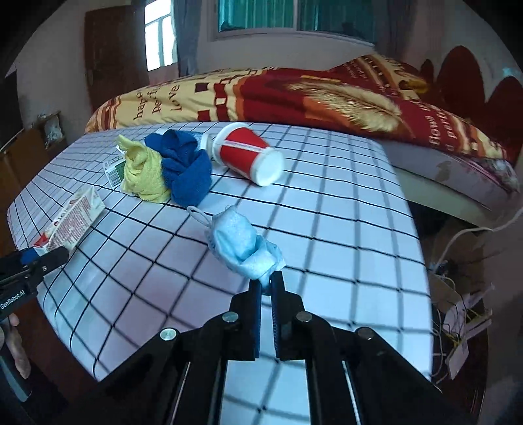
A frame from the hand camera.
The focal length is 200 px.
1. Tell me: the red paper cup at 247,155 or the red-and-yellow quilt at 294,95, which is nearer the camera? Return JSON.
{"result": "red paper cup"}
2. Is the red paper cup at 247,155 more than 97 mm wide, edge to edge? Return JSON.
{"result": false}
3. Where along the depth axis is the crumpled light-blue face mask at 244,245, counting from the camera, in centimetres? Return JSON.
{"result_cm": 9.9}
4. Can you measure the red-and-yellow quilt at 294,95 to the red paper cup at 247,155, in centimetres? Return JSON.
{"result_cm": 31.8}
